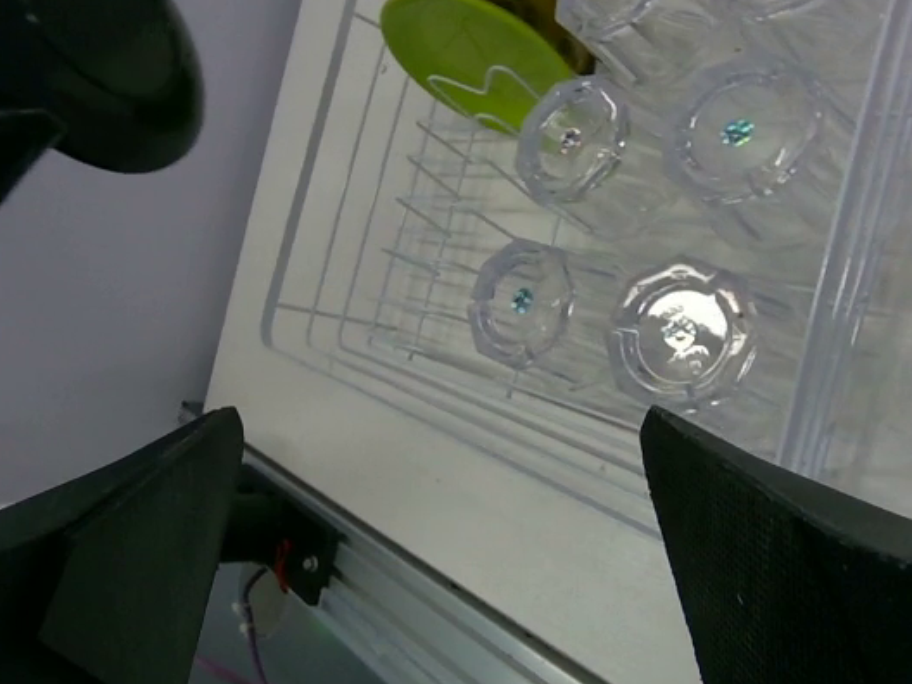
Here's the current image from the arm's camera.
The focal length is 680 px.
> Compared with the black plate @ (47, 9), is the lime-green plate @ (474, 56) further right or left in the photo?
right
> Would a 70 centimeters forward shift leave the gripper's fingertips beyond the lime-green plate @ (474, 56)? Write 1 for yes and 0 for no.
1
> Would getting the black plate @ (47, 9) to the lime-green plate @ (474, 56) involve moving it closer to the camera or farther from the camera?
farther
